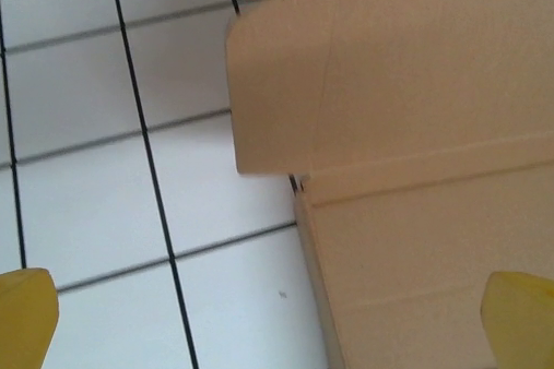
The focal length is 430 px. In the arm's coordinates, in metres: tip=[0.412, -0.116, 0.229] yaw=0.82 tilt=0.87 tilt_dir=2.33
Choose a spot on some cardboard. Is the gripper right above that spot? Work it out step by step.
Cardboard: pixel (426, 71)
Where the gripper would land: (246, 310)
Offset right in the image ≈ 0.084 m
Offset up in the image ≈ 0.107 m
Image right, in the arm's axes = (cos(yaw), sin(yaw)) = (cos(0.82), sin(0.82)) = (0.682, 0.731)
Image up, in the arm's axes = (-sin(yaw), cos(yaw)) = (-0.731, 0.682)
Move = offset right × image right + offset up × image up = 0.084 × (0.682, 0.731) + 0.107 × (-0.731, 0.682) = (-0.021, 0.134) m
Goal = tip + move = (0.412, -0.116) + (-0.021, 0.134) = (0.391, 0.018) m
Length of the move = √((-0.021)² + 0.134²) = 0.136 m
Lined up (within 0.02 m)? 0.136 ≥ 0.02, so no
